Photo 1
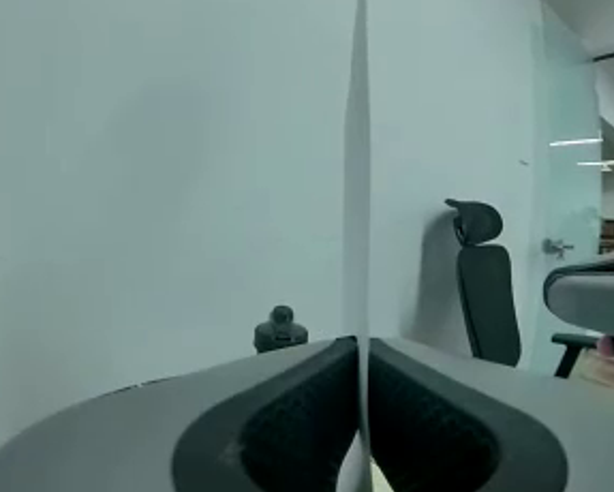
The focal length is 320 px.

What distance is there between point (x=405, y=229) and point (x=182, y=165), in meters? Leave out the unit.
0.758
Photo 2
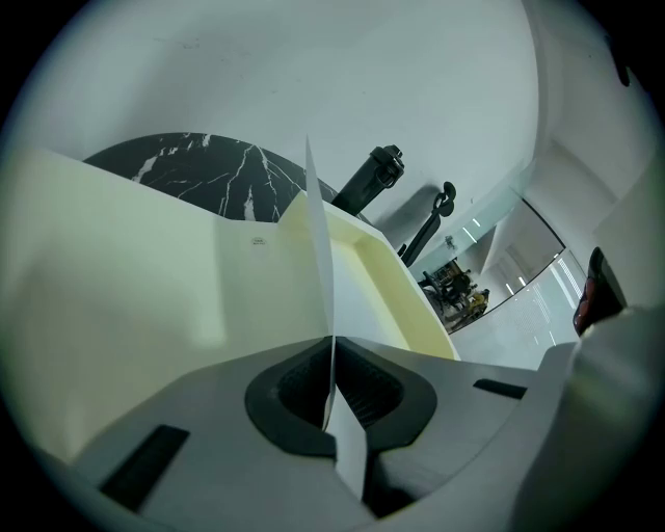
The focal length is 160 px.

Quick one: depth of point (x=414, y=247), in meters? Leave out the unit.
0.860
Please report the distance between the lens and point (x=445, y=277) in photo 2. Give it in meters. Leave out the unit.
4.057
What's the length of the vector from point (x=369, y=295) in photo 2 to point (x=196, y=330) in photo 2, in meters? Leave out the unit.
0.237
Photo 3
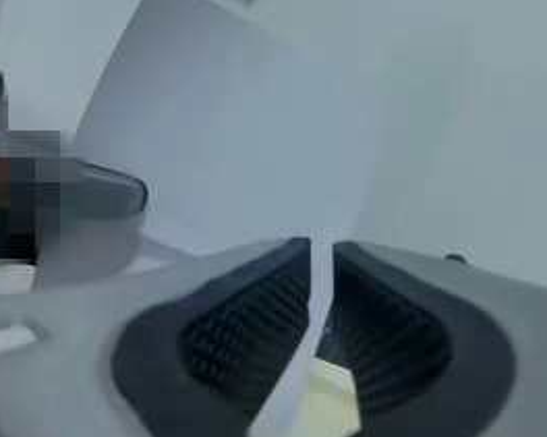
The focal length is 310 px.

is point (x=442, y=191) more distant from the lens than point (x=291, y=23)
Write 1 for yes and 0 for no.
0
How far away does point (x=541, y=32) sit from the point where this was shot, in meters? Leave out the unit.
0.517
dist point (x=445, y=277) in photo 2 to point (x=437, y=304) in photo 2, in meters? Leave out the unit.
0.844
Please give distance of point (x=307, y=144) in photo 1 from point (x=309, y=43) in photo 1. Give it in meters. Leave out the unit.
0.325
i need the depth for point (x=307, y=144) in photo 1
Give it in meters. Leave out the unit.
0.923
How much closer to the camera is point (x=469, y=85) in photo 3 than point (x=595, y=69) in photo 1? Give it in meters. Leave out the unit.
1.026
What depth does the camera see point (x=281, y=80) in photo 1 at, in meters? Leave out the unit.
0.862
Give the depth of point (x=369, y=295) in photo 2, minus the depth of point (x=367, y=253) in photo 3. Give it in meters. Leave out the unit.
0.157
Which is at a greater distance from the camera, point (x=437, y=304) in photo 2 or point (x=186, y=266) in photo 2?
point (x=437, y=304) in photo 2
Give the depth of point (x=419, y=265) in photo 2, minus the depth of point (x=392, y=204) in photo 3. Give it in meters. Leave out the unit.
0.728
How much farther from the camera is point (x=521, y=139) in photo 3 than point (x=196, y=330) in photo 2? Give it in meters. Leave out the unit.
0.550
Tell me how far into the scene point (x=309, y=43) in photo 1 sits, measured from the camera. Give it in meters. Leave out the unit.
0.877
